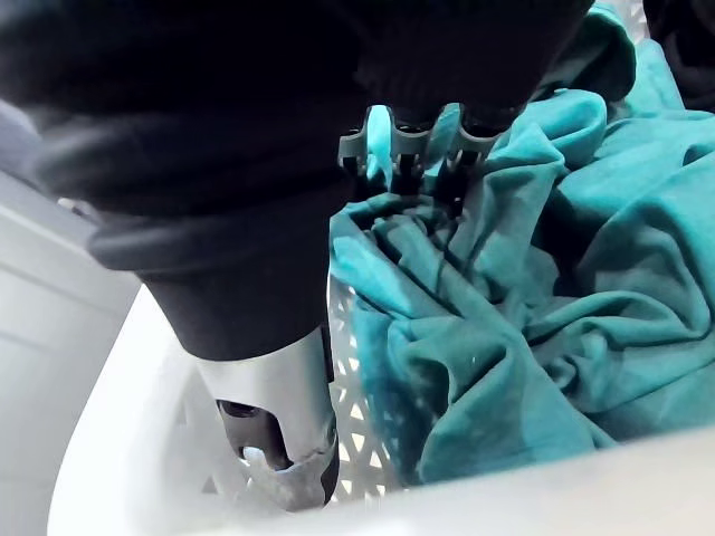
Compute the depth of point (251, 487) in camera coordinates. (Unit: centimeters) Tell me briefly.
9.9 cm, roughly.
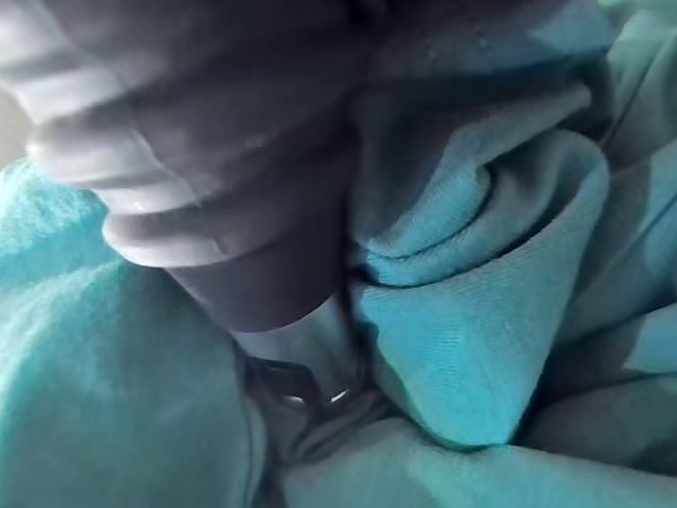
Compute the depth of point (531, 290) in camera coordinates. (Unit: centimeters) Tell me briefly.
6.1 cm, roughly.
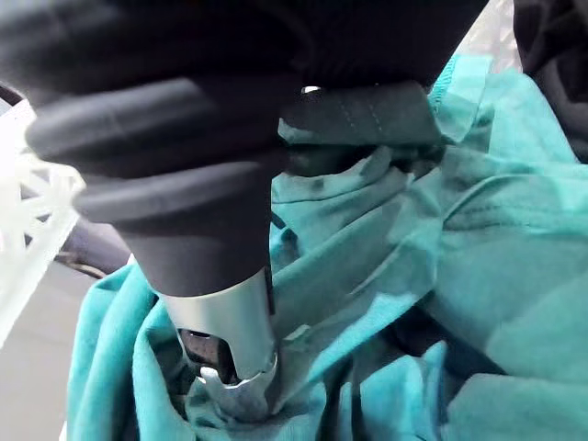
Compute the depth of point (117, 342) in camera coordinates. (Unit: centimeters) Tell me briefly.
8.3 cm, roughly.
